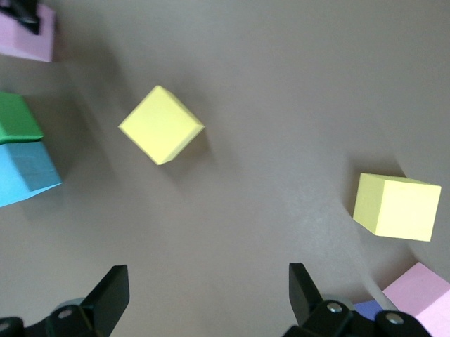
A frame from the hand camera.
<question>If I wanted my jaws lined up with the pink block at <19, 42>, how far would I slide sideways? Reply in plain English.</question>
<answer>Close to 214 mm left.</answer>
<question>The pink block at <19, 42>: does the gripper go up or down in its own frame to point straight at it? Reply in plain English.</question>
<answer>In the tool frame, the vertical direction toward the pink block at <19, 42> is up.</answer>
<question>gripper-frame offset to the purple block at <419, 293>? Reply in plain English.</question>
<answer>The move is 243 mm right, 107 mm down and 146 mm forward.</answer>
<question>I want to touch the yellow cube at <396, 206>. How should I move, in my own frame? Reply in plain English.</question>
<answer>Go 194 mm right, 5 mm up and 126 mm forward.</answer>
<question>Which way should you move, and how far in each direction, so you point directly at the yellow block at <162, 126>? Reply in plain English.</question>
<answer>56 mm left and 91 mm up, then it's aligned.</answer>
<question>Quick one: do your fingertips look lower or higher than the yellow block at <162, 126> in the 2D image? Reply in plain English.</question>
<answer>The fingertips are lower in the 2D image.</answer>
